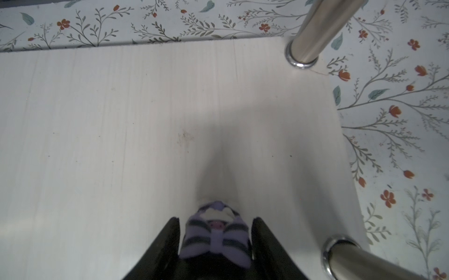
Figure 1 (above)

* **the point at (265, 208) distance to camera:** 11.7 cm.
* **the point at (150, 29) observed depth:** 23.2 cm.
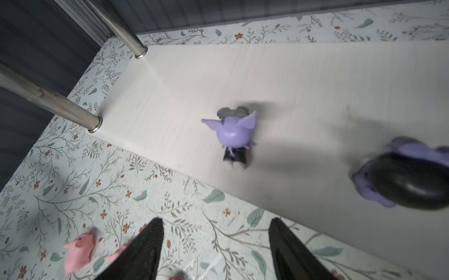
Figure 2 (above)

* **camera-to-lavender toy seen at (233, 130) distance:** 14.5 cm.
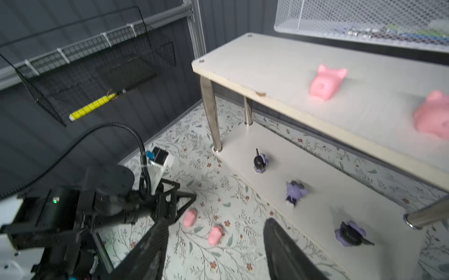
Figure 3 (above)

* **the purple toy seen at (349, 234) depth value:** 30.6 cm.
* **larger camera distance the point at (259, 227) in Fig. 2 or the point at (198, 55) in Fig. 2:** The point at (198, 55) in Fig. 2.
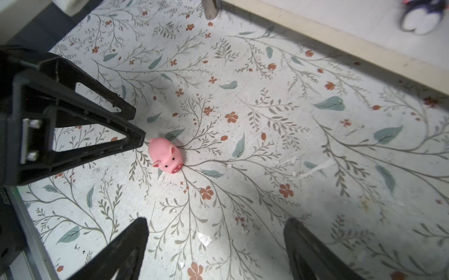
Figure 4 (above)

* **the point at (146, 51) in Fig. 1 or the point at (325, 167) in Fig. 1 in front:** The point at (325, 167) in Fig. 1.
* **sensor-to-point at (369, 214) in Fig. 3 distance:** 35.9 cm.
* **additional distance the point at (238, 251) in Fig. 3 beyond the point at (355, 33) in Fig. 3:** 9.9 cm.
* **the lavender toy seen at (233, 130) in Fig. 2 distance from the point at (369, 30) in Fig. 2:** 29.6 cm.
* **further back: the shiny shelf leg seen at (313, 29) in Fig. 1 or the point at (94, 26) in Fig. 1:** The point at (94, 26) in Fig. 1.
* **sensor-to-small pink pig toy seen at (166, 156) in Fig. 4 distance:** 18.2 cm.
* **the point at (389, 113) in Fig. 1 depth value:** 20.2 cm.
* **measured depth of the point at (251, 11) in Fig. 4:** 19.9 cm.
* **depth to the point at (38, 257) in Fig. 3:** 30.7 cm.
